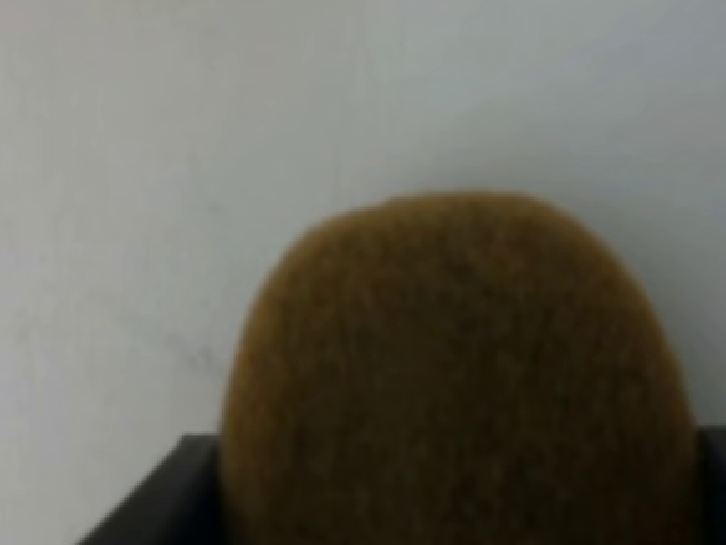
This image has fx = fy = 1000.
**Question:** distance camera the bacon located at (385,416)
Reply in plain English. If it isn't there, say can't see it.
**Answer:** can't see it

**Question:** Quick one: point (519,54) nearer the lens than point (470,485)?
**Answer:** no

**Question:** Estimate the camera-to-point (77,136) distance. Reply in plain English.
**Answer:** Its depth is about 14.0cm.

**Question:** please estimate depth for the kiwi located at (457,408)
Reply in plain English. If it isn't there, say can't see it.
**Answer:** The depth is 10.7cm.

